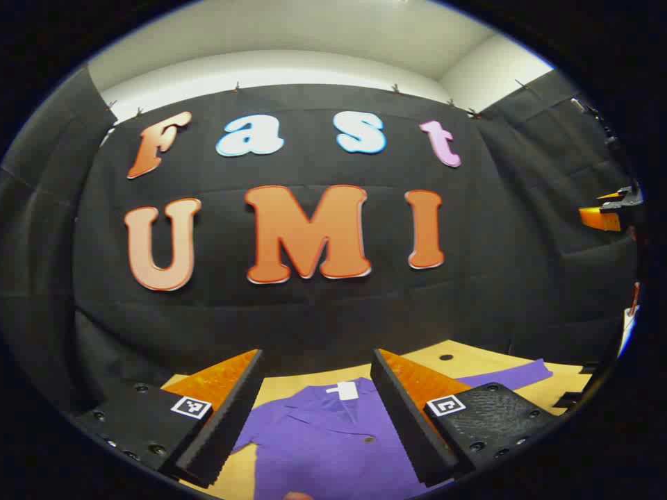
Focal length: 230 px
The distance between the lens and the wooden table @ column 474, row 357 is 61.6 cm.
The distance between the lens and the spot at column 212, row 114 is 70.9 cm.
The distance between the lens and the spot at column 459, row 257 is 82.5 cm.
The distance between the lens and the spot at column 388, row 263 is 74.7 cm.
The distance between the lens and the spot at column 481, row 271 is 84.6 cm.
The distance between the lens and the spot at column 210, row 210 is 64.4 cm.
